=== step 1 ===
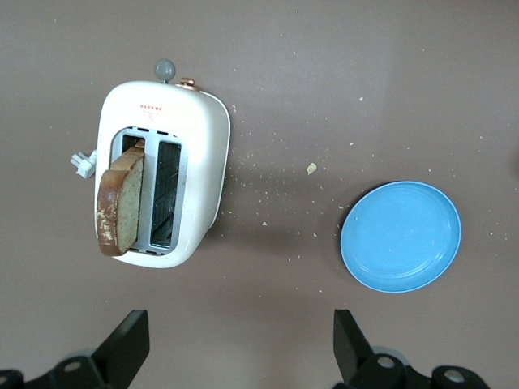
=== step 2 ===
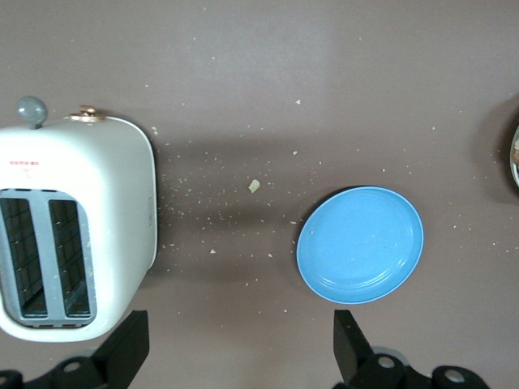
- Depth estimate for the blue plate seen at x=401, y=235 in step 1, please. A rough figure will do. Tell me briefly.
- The camera is 53 cm from the blue plate seen at x=401, y=235 in step 1.
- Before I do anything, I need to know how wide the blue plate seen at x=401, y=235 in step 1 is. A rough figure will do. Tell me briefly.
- 20 cm or so.
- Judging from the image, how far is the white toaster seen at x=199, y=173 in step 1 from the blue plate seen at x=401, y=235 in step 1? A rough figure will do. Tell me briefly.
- ~37 cm
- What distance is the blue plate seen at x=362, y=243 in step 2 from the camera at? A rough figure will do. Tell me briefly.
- It's 50 cm away.
